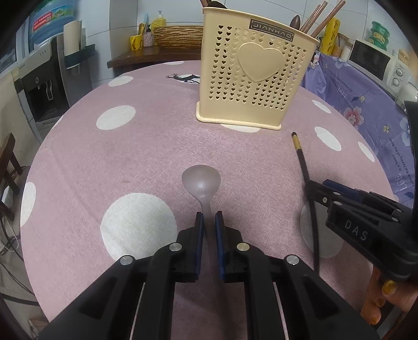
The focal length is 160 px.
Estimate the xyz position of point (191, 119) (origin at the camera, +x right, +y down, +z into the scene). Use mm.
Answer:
(-25, -80, 217)

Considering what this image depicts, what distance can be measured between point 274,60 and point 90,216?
10.03 inches

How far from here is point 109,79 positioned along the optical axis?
646 millimetres

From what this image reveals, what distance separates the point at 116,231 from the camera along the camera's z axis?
114mm

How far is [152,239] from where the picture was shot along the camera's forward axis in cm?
11.5

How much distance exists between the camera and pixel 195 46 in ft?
1.900

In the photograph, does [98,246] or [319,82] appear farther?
[319,82]

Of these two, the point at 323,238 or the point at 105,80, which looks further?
the point at 105,80

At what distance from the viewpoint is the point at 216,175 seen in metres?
0.159

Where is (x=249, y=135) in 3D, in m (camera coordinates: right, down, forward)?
(0.054, -0.053, 0.207)

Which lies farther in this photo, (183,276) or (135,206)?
(135,206)

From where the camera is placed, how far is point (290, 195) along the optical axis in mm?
156

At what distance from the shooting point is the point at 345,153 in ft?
0.746

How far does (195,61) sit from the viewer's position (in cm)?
43.6

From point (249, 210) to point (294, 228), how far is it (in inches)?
1.93

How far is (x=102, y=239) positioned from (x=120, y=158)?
9.2 centimetres

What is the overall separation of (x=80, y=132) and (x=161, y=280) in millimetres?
252
